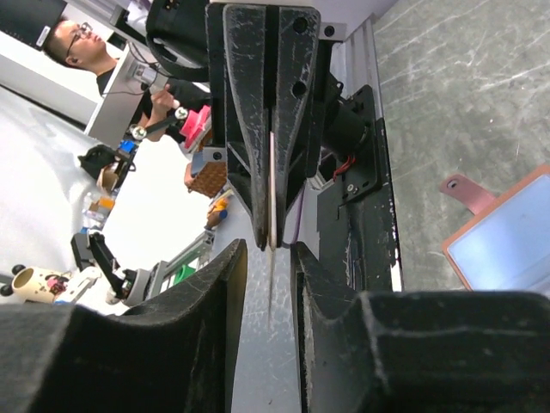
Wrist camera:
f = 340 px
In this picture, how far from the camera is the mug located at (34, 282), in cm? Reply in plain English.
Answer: The estimated depth of the mug located at (34, 282) from the camera is 186.2 centimeters.
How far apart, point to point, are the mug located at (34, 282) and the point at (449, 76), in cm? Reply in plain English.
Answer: Going straight from the mug located at (34, 282) to the point at (449, 76) covers 223.2 centimeters.
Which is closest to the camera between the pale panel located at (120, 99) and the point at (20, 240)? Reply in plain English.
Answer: Comparing the pale panel located at (120, 99) and the point at (20, 240), the smaller distance from the camera belongs to the pale panel located at (120, 99).
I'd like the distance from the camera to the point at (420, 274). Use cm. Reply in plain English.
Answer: From the lens, the point at (420, 274) is about 31.6 centimeters away.
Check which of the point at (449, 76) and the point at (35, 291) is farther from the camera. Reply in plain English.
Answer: In terms of distance to the camera, between the point at (449, 76) and the point at (35, 291) the larger belongs to the point at (35, 291).
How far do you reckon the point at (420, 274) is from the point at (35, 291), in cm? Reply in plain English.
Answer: The actual distance between the point at (420, 274) and the point at (35, 291) is close to 217.7 centimeters.
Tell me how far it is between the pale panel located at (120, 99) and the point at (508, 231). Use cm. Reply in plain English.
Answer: In the real scene, the pale panel located at (120, 99) and the point at (508, 231) are separated by 96.8 centimeters, point to point.
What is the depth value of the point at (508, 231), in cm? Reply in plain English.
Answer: The point at (508, 231) is at a depth of 25.8 centimeters.
